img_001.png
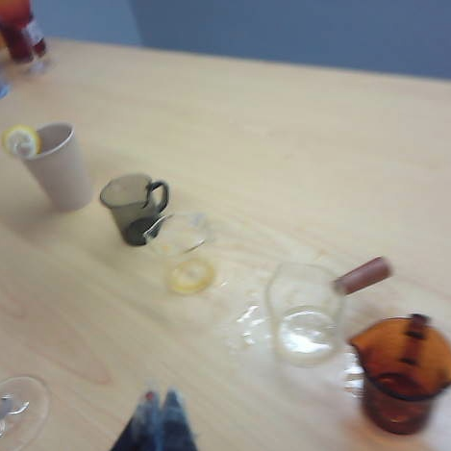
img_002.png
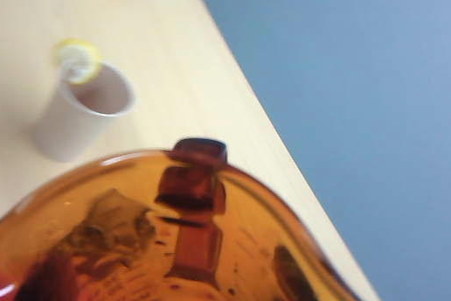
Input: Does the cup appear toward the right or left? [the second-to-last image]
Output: Left.
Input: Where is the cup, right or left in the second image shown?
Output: Left.
